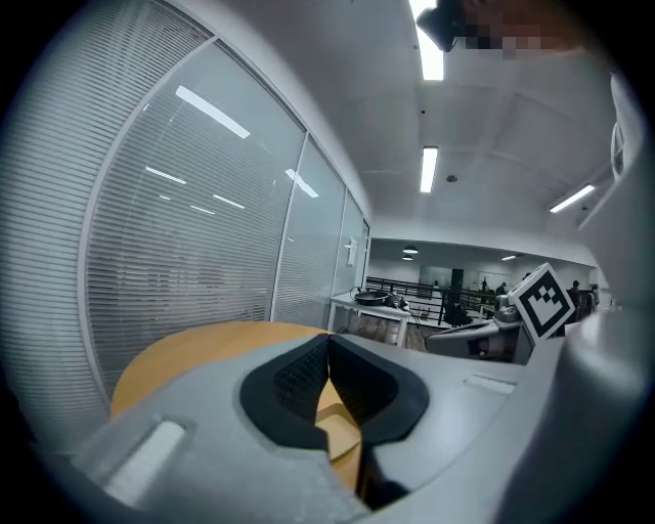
Seen from the camera, pixel (405, 340) lies at a depth of 2.65 metres.
As the crow flies, pixel (382, 138) to pixel (367, 189) is 1.22 metres.
Out of pixel (367, 189) and pixel (382, 138), the one further from the camera is pixel (367, 189).
